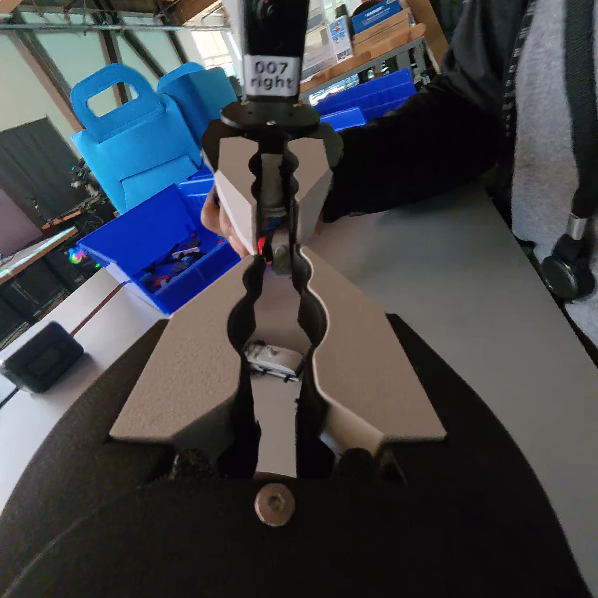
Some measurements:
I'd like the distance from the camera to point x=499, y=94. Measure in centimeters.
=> 29.8 centimeters
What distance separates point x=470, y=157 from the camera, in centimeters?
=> 34.4 centimeters
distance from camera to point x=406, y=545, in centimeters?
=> 4.9 centimeters
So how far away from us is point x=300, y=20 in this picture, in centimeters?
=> 19.7 centimeters
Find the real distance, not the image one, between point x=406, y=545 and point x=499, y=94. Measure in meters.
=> 0.370 meters
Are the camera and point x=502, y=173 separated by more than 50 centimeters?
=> no
